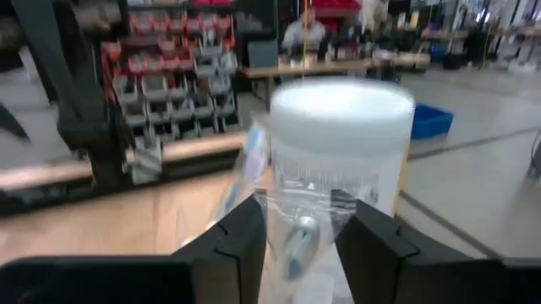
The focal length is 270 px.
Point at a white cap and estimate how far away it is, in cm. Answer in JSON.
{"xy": [342, 116], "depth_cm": 16.4}
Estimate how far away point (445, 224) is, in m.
1.618
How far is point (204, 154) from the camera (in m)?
0.557
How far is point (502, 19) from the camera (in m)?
4.967
